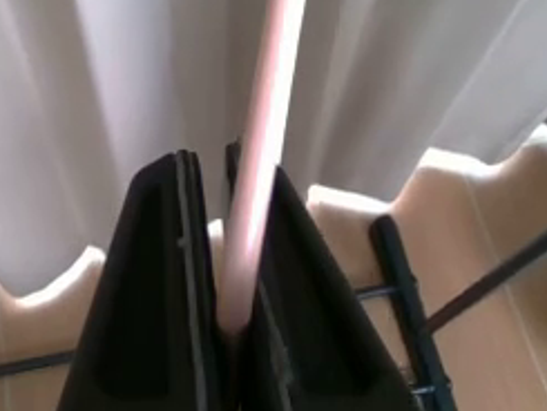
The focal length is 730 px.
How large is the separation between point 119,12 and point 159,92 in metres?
0.194

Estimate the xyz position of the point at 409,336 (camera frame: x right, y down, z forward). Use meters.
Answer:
(0.211, 0.207, 1.218)

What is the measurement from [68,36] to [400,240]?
33.85 inches

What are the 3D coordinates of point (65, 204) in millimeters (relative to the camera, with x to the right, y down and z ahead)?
(-291, -3, 1004)

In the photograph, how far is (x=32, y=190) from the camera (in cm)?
92.4

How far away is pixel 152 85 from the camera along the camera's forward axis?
0.718 meters

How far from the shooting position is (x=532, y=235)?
1328 millimetres

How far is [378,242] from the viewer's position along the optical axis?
50.19 inches

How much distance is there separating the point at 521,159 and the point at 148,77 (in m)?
0.881

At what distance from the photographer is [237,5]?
0.738m

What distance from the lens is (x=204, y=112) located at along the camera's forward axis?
2.953ft

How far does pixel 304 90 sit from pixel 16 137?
1.160 feet

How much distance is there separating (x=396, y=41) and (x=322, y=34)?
110mm

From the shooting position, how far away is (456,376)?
122.0 cm

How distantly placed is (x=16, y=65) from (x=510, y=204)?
0.934 meters

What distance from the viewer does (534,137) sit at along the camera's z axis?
4.593 ft

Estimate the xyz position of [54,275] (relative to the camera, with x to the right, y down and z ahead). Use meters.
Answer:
(-0.368, 0.118, 1.203)

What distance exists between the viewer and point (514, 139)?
4.067 ft
